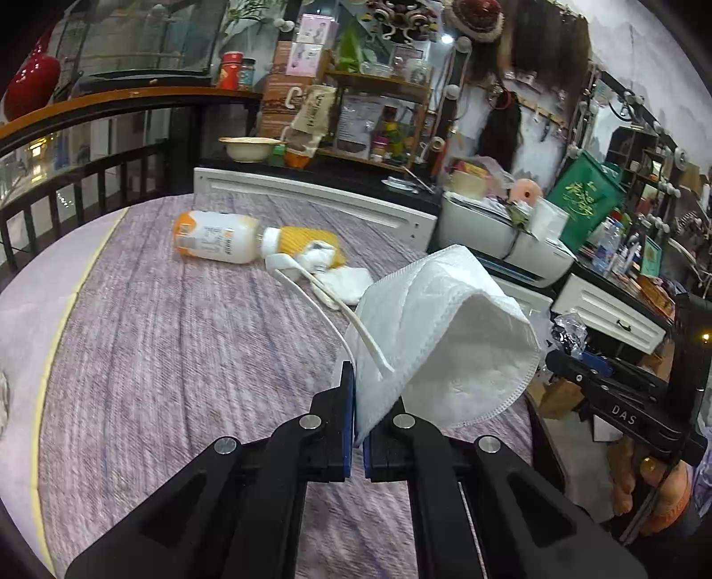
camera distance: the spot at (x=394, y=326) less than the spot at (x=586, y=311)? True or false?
True
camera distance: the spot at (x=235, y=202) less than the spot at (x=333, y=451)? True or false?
False
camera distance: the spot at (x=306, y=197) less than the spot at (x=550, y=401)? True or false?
True
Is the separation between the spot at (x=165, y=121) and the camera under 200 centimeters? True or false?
True
